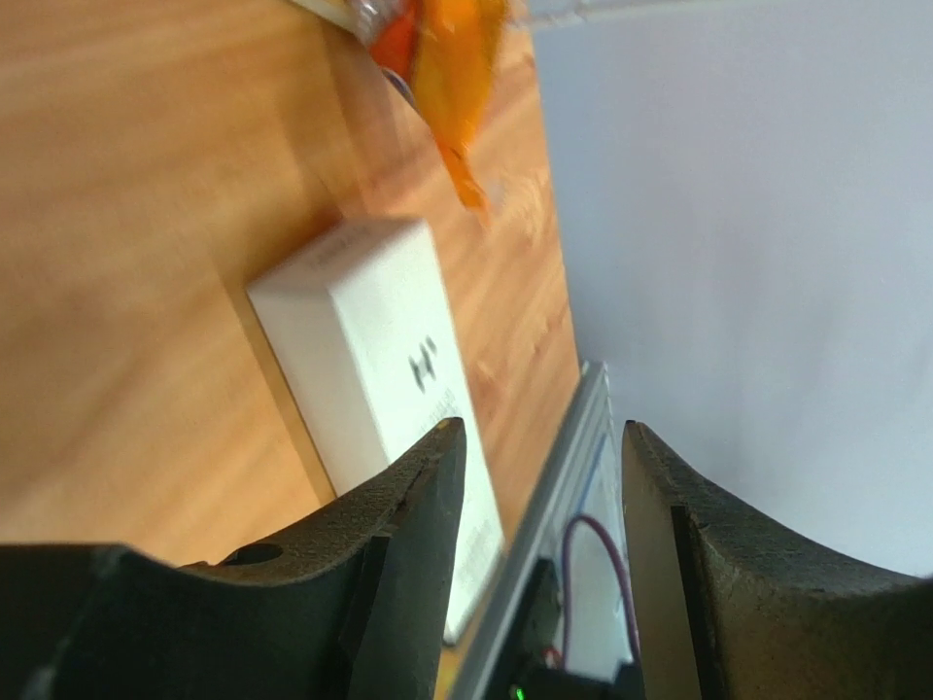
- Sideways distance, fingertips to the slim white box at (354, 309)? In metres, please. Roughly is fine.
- 0.06 m left
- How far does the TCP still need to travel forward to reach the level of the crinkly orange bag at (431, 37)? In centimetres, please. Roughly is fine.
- 12 cm
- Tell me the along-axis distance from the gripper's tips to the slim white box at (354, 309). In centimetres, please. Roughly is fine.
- 5 cm
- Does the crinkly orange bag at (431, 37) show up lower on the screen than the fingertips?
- No
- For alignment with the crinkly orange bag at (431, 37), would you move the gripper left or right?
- Left
